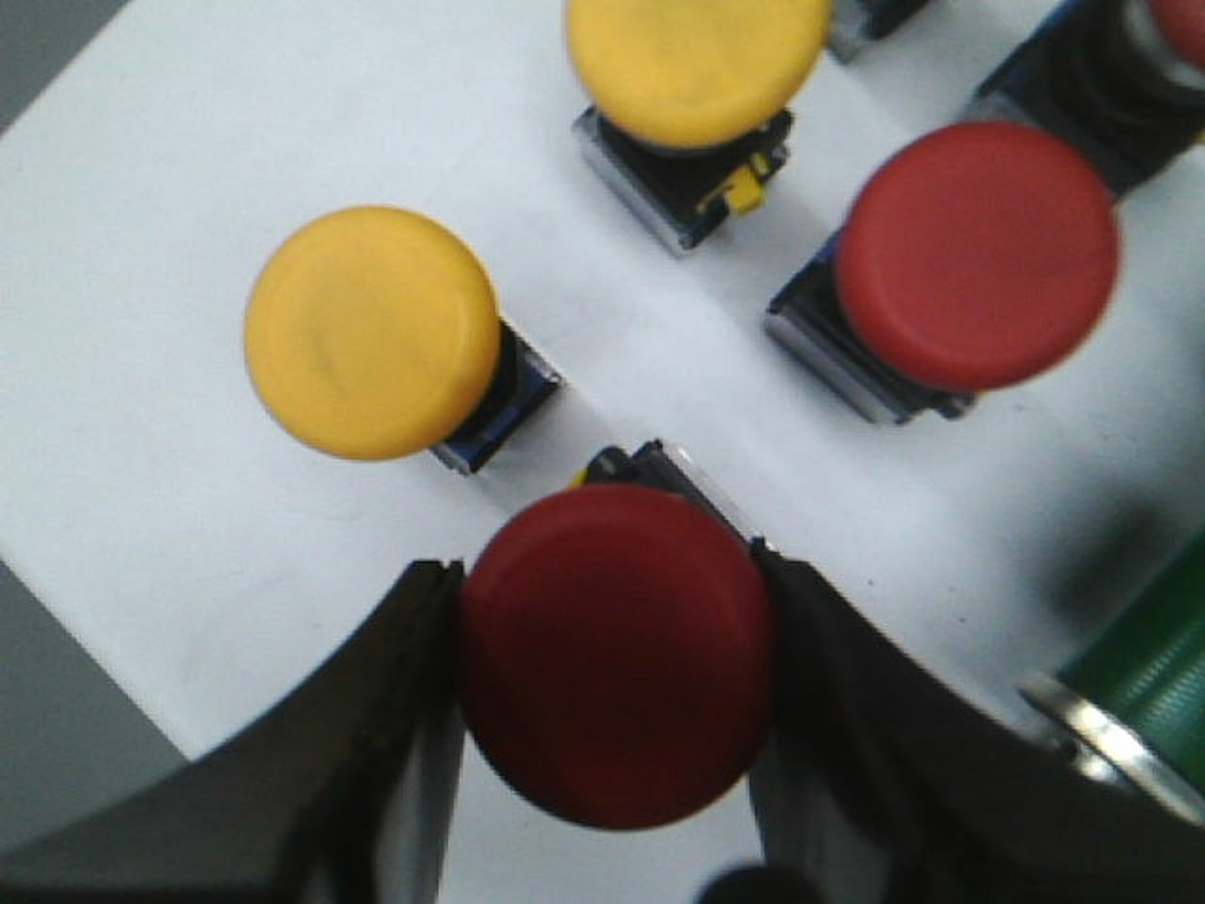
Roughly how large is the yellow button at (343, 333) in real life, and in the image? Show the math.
Physical size ~ 3.8 cm
Endpoints: (245, 333), (499, 333)
Size in pixels = 499 - 245 = 254 px
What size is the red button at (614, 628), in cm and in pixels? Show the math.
Physical size ~ 3.8 cm
Endpoints: (614, 484), (614, 827)
Size in pixels = 827 - 484 = 343 px
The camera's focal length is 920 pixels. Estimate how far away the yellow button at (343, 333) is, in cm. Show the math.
Distance from the camera = focal length * physical size / size in pixels = 920 * 3.8 / 254 = 13.8 cm
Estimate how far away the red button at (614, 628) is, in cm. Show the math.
Distance from the camera = focal length * physical size / size in pixels = 920 * 3.8 / 343 = 10.2 cm
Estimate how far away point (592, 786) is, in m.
0.102
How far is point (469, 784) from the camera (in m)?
0.205
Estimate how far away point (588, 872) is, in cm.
20.1
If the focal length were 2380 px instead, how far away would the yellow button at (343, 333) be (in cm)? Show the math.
Distance from the camera = focal length * physical size / size in pixels = 2380 * 3.8 / 254 = 35.6 cm
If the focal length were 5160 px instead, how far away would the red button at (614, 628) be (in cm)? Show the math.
Distance from the camera = focal length * physical size / size in pixels = 5160 * 3.8 / 343 = 57.2 cm
